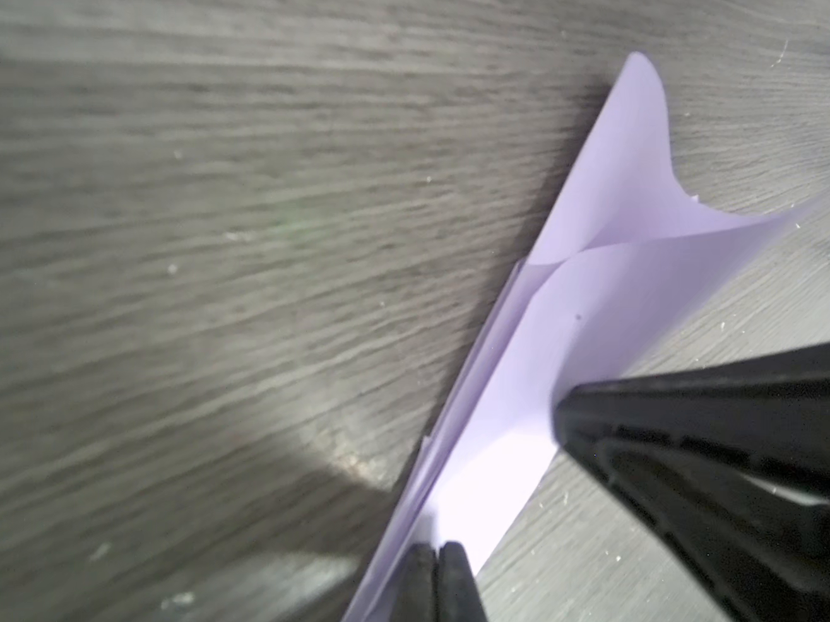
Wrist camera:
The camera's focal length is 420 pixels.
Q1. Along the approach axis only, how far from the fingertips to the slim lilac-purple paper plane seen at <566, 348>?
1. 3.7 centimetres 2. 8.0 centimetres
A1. 1. 3.7 centimetres

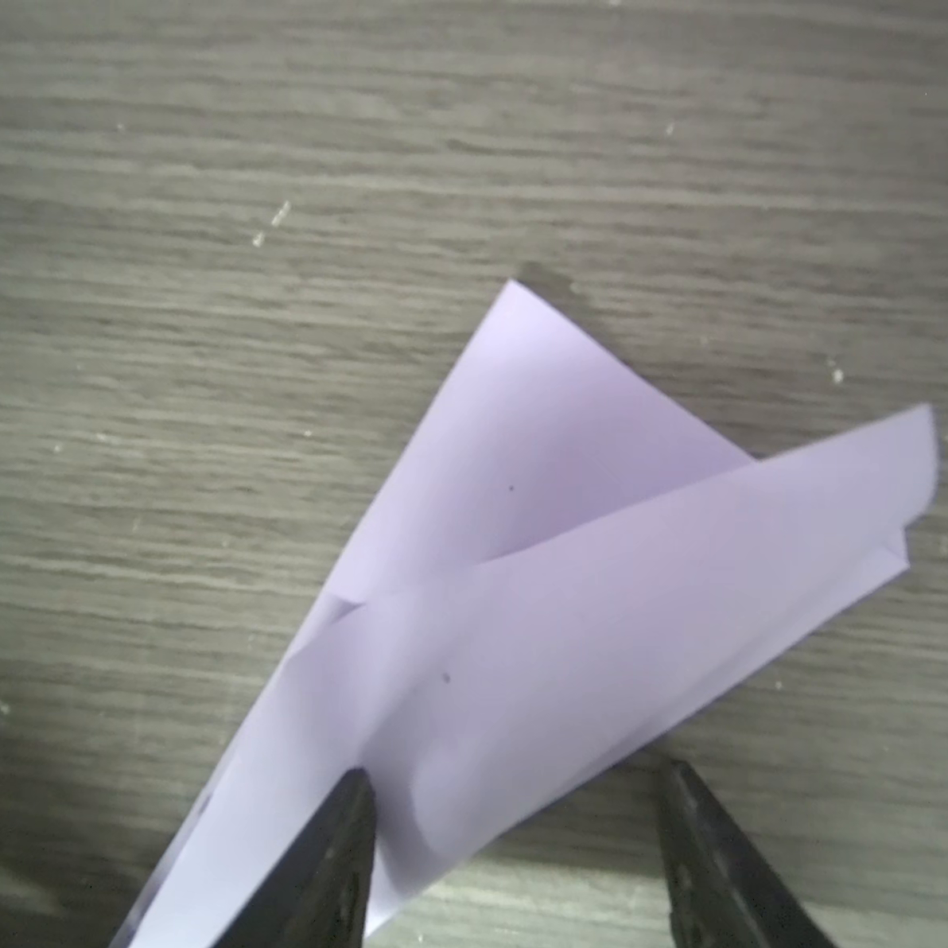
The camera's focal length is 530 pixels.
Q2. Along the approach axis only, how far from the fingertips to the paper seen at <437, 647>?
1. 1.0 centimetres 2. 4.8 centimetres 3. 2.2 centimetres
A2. 1. 1.0 centimetres

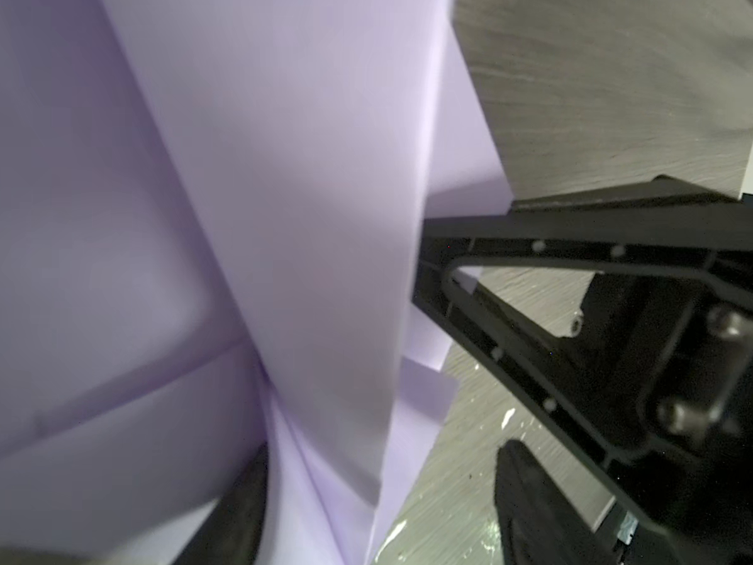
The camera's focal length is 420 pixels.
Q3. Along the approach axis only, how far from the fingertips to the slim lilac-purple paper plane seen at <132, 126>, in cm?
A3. 0.9 centimetres

